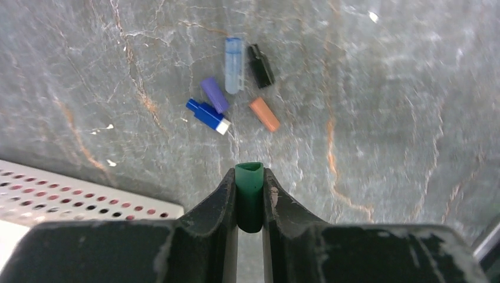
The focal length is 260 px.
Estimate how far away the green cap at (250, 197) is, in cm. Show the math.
Actual span ≈ 3.4 cm
Edges: (249, 162), (251, 233)
Span in the image = √((251 - 249)² + (233 - 162)²) = 71 px
Distance from the camera = focal length × actual span / span in the image = 260 × 3.4 / 71 = 12.5 cm
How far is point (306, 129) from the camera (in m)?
0.222
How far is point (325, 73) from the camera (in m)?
0.198
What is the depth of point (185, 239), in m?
0.039
